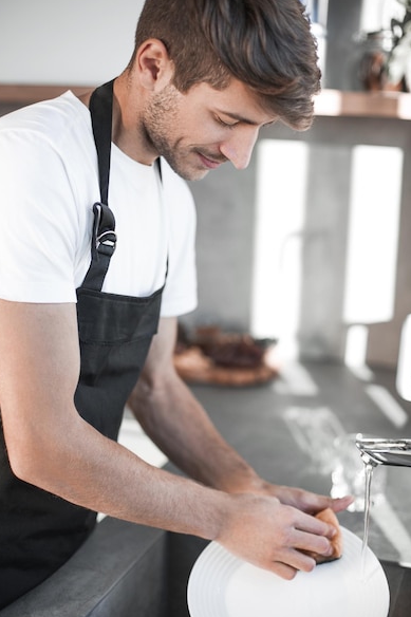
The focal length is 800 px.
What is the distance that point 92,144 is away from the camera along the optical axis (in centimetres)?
114

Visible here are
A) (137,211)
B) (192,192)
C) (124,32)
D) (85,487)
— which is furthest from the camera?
(192,192)

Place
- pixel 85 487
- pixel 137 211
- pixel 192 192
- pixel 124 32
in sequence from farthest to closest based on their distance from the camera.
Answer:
pixel 192 192, pixel 124 32, pixel 137 211, pixel 85 487

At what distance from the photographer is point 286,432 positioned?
204 cm

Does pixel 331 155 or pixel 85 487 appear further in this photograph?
pixel 331 155

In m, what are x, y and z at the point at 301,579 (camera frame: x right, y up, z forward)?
(0.14, -0.39, 1.16)

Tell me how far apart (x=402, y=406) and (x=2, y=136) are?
161cm

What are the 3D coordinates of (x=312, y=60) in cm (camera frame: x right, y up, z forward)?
(14, 33, 107)

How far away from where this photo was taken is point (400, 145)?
2548 mm

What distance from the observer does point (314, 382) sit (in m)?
2.52

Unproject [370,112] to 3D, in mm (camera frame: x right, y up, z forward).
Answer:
(436, 519, 2116)

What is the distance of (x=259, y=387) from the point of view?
98.0 inches

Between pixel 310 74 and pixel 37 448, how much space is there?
606 mm

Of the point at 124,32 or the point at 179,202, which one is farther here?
the point at 124,32

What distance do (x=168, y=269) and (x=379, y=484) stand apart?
64 centimetres

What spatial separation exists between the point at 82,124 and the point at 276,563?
0.68 metres

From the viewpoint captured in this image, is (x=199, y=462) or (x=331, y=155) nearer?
(x=199, y=462)

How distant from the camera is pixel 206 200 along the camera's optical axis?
2.73 m

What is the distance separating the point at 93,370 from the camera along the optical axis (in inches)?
47.4

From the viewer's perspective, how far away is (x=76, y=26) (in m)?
2.33

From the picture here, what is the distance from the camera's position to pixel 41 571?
1.23 metres

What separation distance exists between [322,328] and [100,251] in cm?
173

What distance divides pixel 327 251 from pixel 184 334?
55cm
